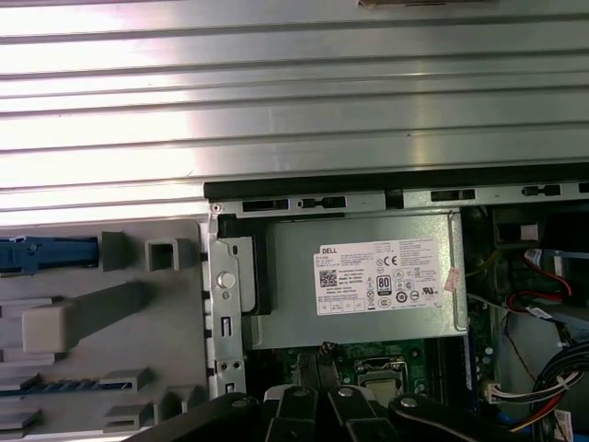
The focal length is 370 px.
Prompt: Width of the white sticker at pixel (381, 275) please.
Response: approx. 4.2 centimeters

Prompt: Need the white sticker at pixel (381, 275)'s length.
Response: approx. 7.7 centimeters

